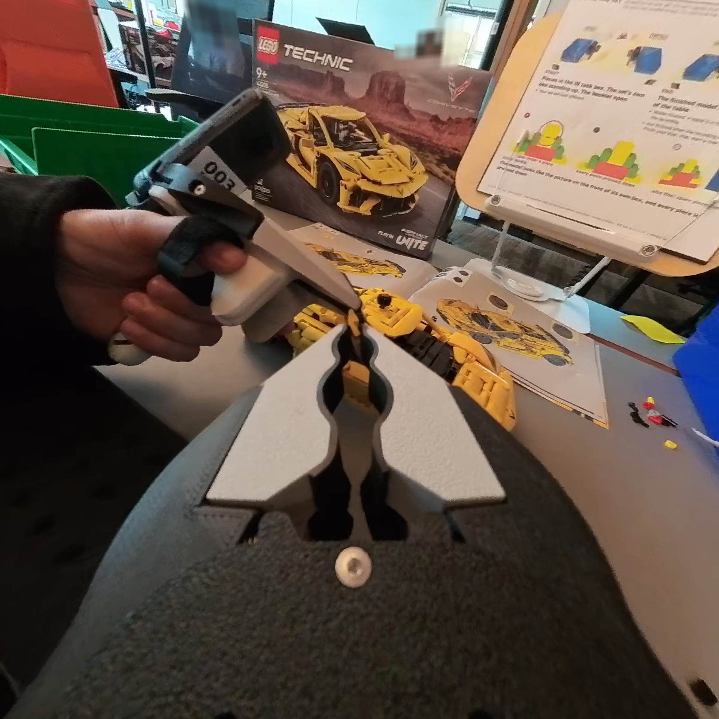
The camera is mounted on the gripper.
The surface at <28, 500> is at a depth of 15 centimeters.
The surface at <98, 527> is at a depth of 15 centimeters.
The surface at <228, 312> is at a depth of 16 centimeters.
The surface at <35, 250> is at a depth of 17 centimeters.
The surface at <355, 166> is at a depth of 52 centimeters.
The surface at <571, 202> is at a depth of 39 centimeters.
